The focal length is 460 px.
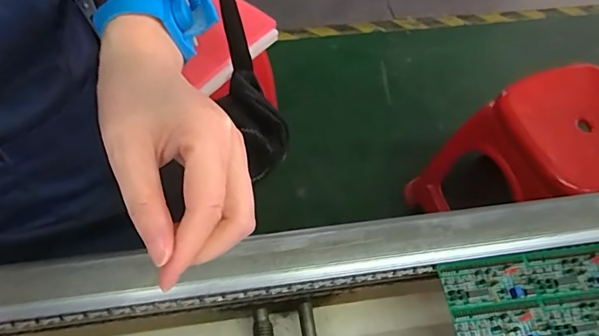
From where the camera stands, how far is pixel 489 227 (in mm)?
428

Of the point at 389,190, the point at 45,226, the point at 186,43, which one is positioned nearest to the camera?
the point at 186,43

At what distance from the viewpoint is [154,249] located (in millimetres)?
205

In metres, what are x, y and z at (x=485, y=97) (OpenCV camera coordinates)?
(0.598, -0.225, 1.507)

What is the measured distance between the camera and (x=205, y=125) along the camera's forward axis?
20.8 cm

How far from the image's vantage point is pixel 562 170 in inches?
32.76

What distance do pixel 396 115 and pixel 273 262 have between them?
3.786 ft

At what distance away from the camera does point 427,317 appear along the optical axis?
48.5 cm

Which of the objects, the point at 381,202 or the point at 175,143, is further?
the point at 381,202

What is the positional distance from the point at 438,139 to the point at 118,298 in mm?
1207

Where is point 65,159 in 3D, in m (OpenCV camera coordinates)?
(-0.209, -0.007, 0.409)

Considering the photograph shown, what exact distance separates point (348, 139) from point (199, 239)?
124.4cm

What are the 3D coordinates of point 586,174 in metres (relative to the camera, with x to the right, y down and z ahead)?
(0.526, 0.012, 0.848)

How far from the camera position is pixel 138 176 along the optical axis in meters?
0.210

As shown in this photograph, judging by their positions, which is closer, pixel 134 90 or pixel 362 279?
pixel 134 90

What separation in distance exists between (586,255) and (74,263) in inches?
17.87

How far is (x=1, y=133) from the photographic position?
0.345 metres

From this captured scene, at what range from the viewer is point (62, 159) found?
0.407m

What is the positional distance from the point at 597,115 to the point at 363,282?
2.428 feet

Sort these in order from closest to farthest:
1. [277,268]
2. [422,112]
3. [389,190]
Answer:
[277,268]
[389,190]
[422,112]

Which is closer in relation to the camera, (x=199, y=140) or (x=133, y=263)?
(x=199, y=140)

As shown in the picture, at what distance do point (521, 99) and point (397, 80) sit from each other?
2.123 ft

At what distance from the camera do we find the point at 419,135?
4.667 ft
